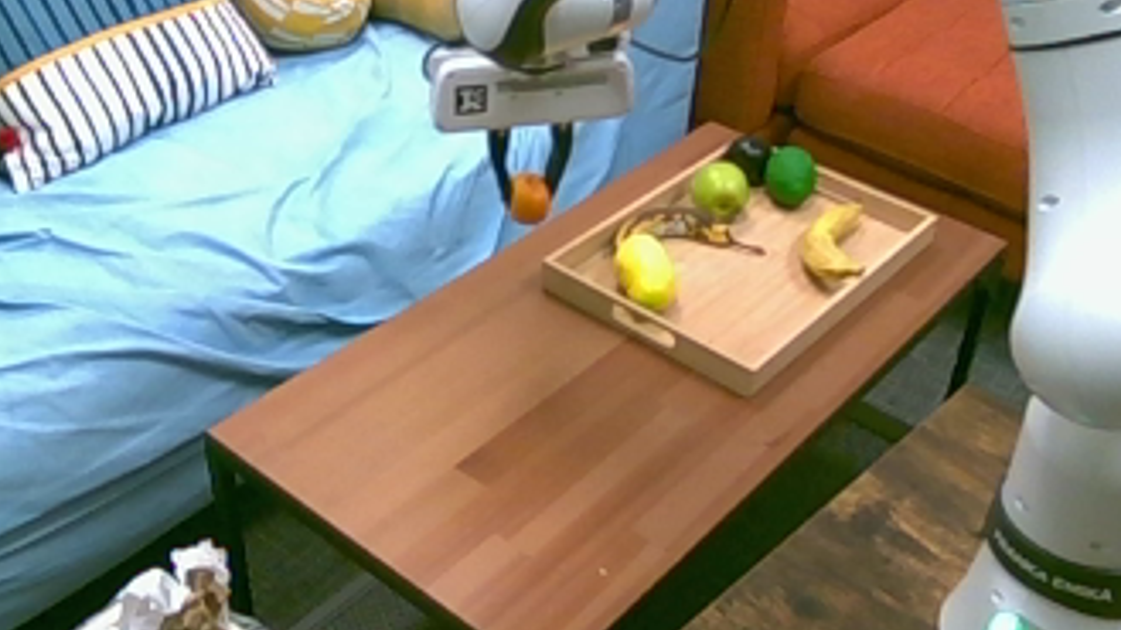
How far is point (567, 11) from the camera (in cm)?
110.5
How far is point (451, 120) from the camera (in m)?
1.298
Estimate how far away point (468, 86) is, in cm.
128.3
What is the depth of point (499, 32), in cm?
109.9
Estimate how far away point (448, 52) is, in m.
1.272
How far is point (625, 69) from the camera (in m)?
1.297
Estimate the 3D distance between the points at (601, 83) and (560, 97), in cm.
4.2
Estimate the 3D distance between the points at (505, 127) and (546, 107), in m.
0.044
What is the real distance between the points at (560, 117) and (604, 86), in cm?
5.2
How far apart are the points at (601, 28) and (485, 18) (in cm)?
10.7
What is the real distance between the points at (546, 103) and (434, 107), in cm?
11.0
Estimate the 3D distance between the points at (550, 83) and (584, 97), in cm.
3.8
